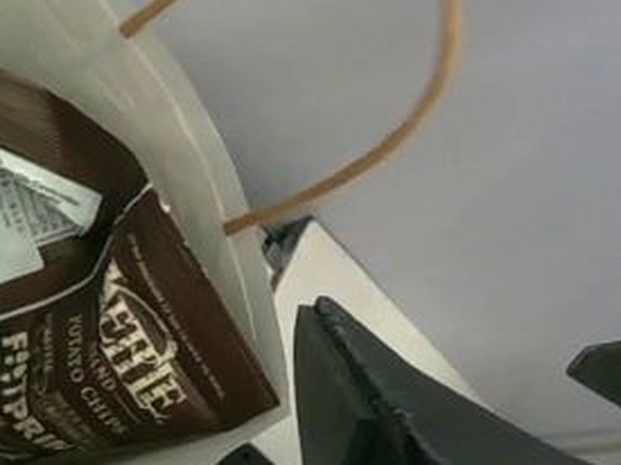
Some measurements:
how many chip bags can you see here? there's just one chip bag.
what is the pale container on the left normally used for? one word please storage
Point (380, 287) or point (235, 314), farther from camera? point (380, 287)
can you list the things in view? i can see a brown potato chips bag in a pale container with a tan curved handle, a white flat-sided object behind it, and dark gripper fingers.
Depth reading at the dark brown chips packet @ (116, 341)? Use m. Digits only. 0.288
